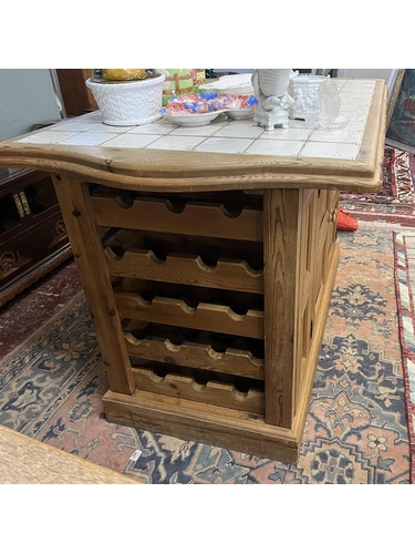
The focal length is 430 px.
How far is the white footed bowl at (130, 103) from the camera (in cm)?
113.6
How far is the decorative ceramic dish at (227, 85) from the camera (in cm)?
143.5
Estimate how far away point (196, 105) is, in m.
1.194
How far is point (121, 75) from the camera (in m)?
1.095
